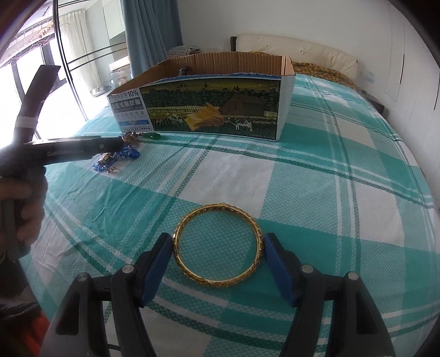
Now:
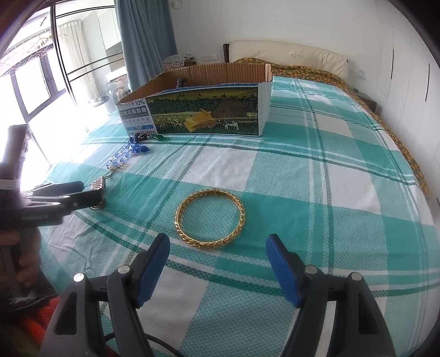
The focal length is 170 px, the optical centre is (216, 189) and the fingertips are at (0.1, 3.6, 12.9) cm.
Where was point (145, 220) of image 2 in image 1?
[132, 249]
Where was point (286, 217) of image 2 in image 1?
[312, 253]
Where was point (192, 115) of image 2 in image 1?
[195, 110]
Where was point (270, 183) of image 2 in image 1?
[292, 208]
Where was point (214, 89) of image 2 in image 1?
[224, 79]
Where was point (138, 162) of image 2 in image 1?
[128, 166]
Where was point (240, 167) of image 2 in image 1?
[254, 182]
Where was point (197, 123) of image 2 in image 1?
[201, 120]
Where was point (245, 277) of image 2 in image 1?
[256, 333]
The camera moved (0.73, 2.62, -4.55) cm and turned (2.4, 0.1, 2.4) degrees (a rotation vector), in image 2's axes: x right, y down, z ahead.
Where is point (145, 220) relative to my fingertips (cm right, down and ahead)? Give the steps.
In image 1: (132, 249)
Lens distortion: too large to triangulate
Depth: about 17.0 cm
Right of the camera: about -7.8 cm
Down from the camera: about 3.3 cm
Offset = (right, down, depth) - fingertips = (-7.8, 3.3, 17.0) - (0.1, 3.6, 12.9) = (-7.9, -0.3, 4.1) cm
Would the fingertips close on that exact spot? no
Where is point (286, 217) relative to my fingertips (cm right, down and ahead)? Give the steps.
In image 1: (312, 253)
Lens distortion: too large to triangulate
Depth: about 15.2 cm
Right of the camera: about 6.7 cm
Down from the camera: about 2.6 cm
Offset = (right, down, depth) - fingertips = (6.7, 2.6, 15.2) - (0.1, 3.6, 12.9) = (6.6, -1.0, 2.3) cm
Would the fingertips close on that exact spot? no
